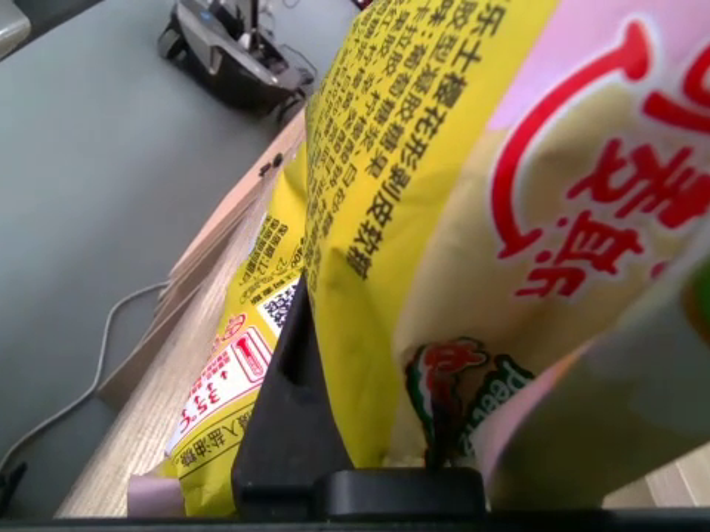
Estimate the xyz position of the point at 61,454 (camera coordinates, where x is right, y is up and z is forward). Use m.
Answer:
(-0.582, -0.374, 0.937)

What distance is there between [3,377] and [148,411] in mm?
789

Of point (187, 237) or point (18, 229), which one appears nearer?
point (18, 229)

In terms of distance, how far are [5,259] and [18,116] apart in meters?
0.49

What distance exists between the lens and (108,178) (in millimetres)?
1434

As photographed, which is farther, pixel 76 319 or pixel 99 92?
pixel 99 92

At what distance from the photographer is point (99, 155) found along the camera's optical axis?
1.45 m

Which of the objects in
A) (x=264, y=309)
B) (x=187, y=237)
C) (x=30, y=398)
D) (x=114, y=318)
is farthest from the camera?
(x=187, y=237)

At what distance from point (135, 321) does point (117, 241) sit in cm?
25.3

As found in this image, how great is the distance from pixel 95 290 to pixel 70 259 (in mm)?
100

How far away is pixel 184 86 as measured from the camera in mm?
1963

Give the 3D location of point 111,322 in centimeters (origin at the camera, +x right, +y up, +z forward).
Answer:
(-60.3, -14.2, 118.2)

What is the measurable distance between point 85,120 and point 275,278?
1664 mm

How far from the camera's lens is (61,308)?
1111mm

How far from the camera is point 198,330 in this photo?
454 mm

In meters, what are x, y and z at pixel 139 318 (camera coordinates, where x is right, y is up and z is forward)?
(-0.563, -0.138, 1.249)

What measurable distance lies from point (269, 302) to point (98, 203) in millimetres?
1452

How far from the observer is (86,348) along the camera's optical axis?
1101 mm

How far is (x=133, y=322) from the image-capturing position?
123.0 cm

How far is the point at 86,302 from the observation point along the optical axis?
1.17 metres

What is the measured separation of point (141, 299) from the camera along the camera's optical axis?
1.28m

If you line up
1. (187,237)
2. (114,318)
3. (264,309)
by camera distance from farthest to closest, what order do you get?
(187,237)
(114,318)
(264,309)

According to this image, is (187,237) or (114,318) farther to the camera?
(187,237)
